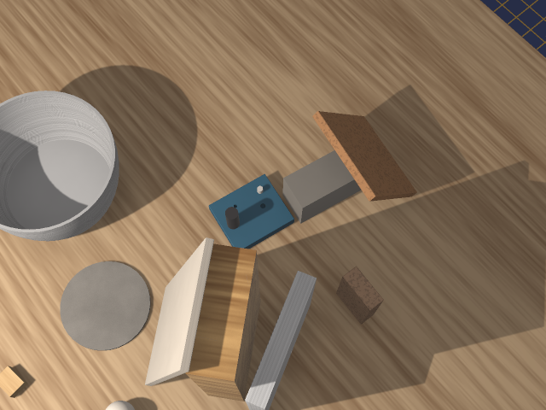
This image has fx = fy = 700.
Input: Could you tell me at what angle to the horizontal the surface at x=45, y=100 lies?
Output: 86 degrees
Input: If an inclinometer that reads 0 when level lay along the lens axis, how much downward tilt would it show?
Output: 70 degrees
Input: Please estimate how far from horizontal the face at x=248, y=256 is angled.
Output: 0 degrees
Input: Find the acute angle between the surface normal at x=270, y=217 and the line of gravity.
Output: 0 degrees
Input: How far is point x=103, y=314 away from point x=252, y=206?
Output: 8.3 in
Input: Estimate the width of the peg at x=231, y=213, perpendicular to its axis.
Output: 0.6 in
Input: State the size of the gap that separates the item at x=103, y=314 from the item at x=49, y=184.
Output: 1.5 in
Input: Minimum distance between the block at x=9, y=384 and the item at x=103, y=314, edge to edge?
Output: 2.6 in
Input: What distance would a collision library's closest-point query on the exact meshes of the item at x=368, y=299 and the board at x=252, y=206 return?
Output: 3.9 in
